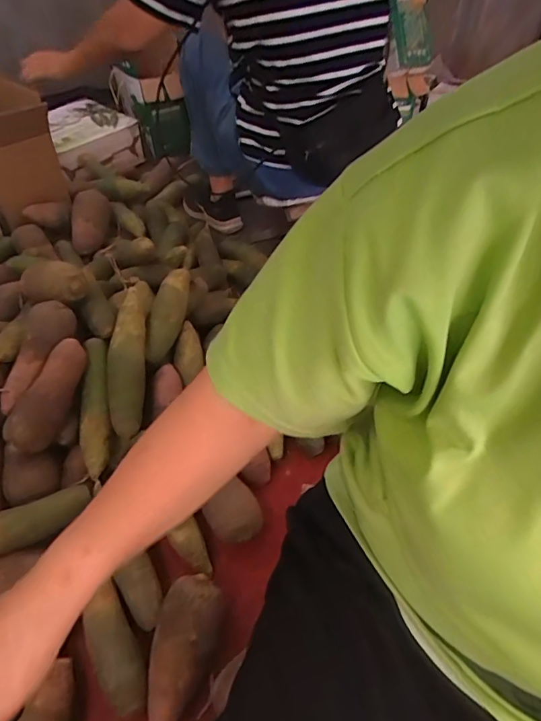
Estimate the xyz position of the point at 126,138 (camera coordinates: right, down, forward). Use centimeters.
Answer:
(-49.4, -75.9, 160.4)

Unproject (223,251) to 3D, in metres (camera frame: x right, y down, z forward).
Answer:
(-0.130, -0.298, 1.284)

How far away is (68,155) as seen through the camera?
1.436 meters

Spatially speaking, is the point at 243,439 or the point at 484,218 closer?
the point at 484,218

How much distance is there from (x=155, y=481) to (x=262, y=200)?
90.4 centimetres

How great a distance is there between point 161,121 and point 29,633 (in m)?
1.688

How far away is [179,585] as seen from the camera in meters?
0.630

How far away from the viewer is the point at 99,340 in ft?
2.566

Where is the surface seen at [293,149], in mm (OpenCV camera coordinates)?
(48, -434, 964)

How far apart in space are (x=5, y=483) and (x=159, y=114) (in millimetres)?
1369

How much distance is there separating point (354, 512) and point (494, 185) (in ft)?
0.870

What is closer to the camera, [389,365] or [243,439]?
[389,365]

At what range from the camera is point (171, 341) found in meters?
0.816

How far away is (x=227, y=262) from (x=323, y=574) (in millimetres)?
943

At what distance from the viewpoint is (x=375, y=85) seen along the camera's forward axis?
38.04 inches

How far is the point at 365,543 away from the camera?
0.353m

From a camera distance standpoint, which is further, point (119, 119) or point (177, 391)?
point (119, 119)

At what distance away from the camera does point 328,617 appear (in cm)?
33.7

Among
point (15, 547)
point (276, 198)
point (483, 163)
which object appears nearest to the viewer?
point (483, 163)

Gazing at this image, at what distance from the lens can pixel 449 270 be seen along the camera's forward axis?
192mm

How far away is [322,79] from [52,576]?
0.944 meters

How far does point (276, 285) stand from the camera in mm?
282

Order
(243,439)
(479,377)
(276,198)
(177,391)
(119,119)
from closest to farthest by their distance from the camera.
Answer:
(479,377) < (243,439) < (177,391) < (276,198) < (119,119)
